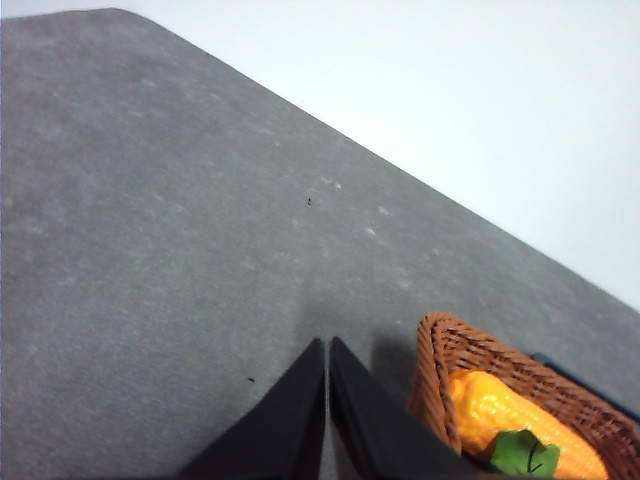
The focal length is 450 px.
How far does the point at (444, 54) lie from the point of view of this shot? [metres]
The point at (444, 54) lies at roughly 0.673 m from the camera.

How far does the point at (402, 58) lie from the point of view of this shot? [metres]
The point at (402, 58) lies at roughly 0.680 m from the camera.

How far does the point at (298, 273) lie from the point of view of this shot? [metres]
The point at (298, 273) lies at roughly 0.379 m from the camera.

